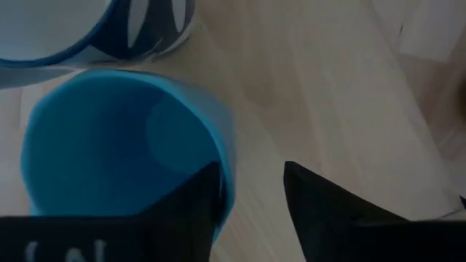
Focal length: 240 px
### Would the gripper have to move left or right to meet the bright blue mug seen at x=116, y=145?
left

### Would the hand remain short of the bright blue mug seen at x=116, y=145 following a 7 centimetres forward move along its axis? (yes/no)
No

